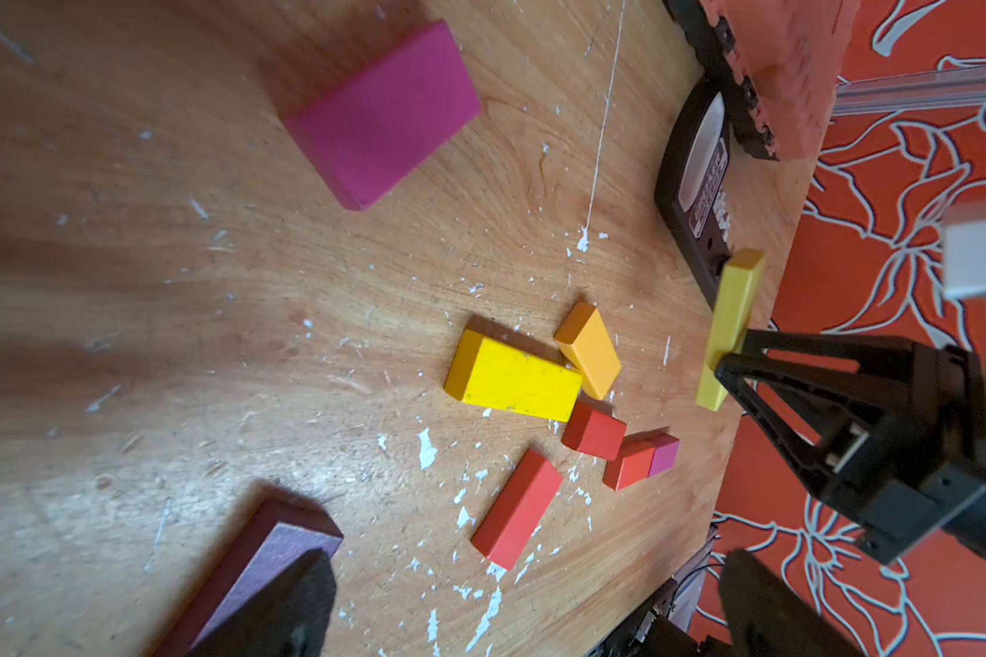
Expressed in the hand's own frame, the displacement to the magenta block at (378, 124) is 4.5 centimeters to the left, 8.9 centimeters up and 7.6 centimeters forward.
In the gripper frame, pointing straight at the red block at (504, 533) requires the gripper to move down.
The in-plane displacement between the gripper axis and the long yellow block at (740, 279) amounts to 11.2 centimeters to the right and 2.3 centimeters up.
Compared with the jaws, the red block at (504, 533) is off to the left.
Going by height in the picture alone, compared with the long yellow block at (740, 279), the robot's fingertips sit lower.
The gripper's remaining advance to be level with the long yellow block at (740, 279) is 13.6 centimeters.
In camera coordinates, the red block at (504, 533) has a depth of 22.4 centimeters.
